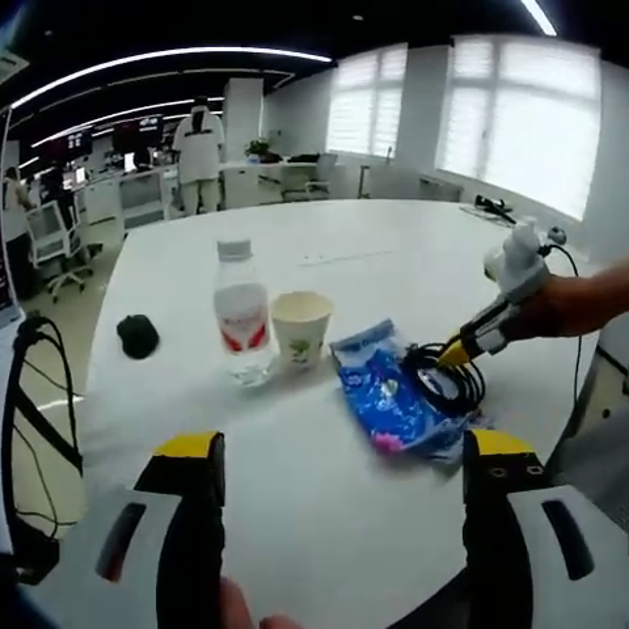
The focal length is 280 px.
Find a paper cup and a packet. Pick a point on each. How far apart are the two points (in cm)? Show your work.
Paper cup: at (302, 328), depth ≈ 30.5 cm
Packet: at (389, 404), depth ≈ 28.8 cm
Gap in the image plane ≈ 12.7 cm
Depth gap = 30.5 − 28.8 = 1.7 cm
Straight-line distance = √(gap in the image plane² + depth gap²) = √(12.7² + 1.7²) = 12.8 cm
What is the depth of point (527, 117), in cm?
171.5
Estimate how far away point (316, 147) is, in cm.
465.6
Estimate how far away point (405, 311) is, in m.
0.49
